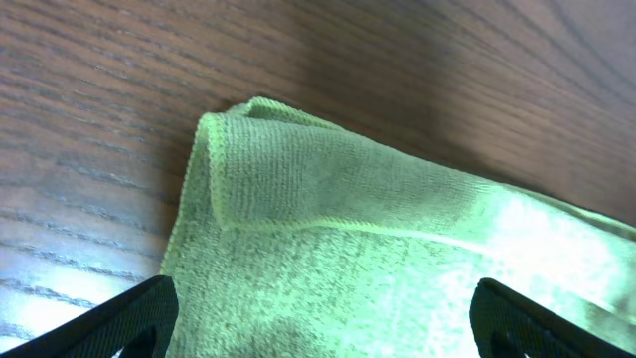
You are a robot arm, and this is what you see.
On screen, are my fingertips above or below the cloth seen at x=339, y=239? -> In the picture, the fingertips are below the cloth seen at x=339, y=239.
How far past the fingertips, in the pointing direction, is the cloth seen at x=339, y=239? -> Roughly 1.7 inches.
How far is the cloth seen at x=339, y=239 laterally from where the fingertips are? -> Around 0.3 inches right.
